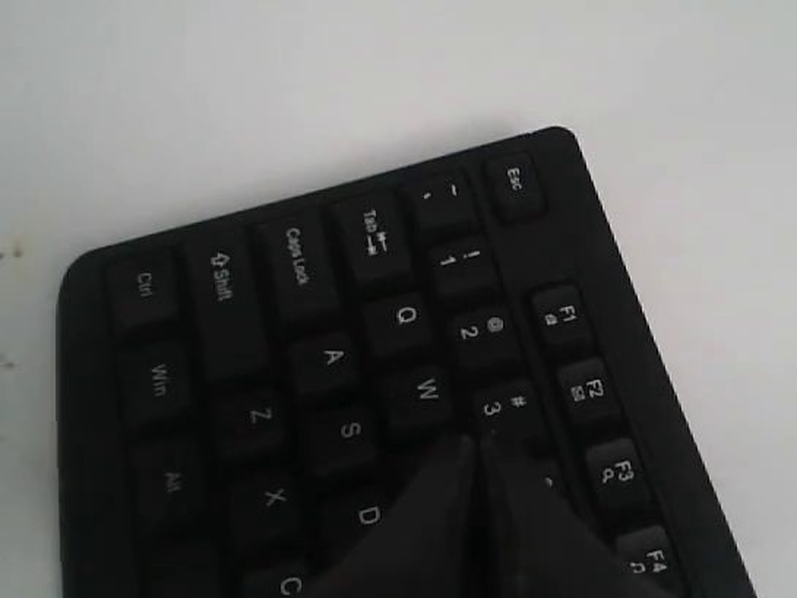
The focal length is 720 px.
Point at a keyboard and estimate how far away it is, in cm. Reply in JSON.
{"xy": [265, 358], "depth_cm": 16.9}
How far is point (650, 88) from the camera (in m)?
0.210
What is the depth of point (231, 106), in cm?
21.2
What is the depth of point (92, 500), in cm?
16.5
